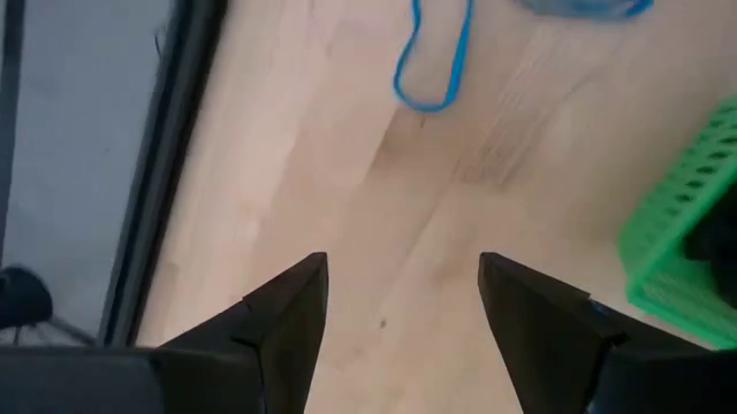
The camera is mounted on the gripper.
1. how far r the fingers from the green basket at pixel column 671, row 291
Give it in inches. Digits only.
6.4
